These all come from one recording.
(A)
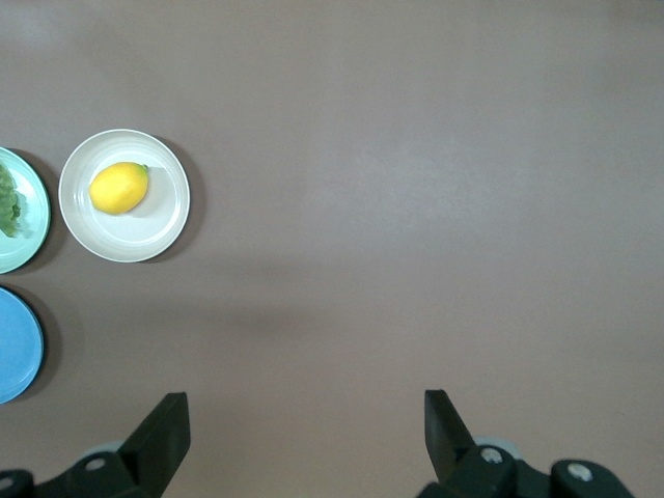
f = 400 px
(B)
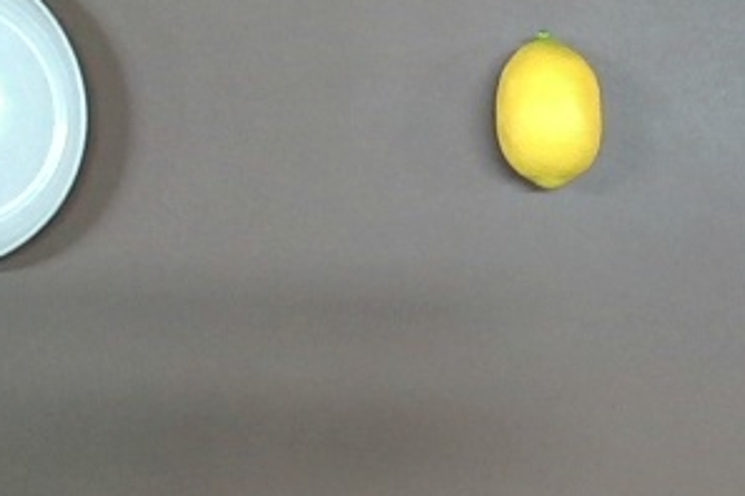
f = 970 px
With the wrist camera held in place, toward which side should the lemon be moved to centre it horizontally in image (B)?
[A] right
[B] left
B
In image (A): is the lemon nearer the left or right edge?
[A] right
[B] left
B
